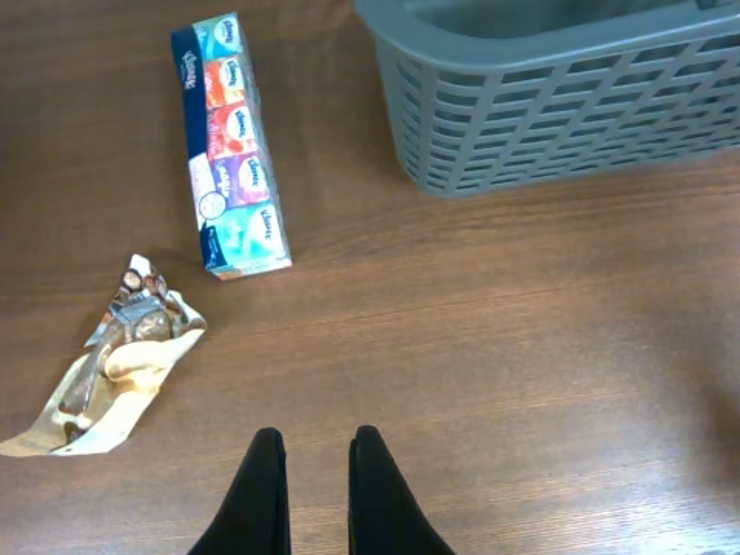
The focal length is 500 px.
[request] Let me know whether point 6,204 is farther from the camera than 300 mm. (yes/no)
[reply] Yes.
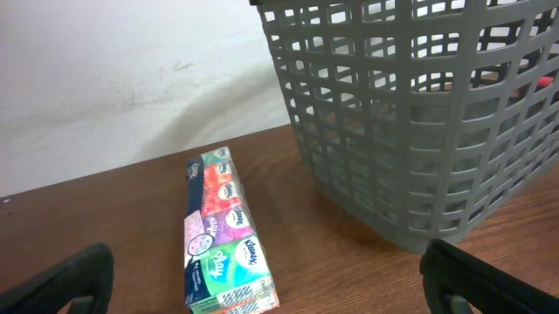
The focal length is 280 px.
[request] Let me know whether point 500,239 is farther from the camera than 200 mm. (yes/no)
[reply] Yes.
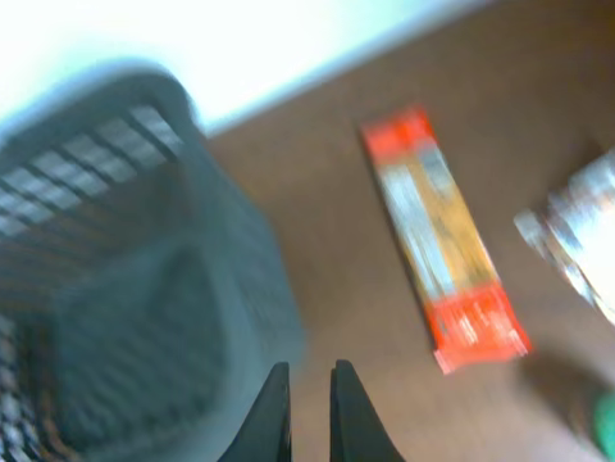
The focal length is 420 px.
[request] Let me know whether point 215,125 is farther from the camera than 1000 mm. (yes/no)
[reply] No.
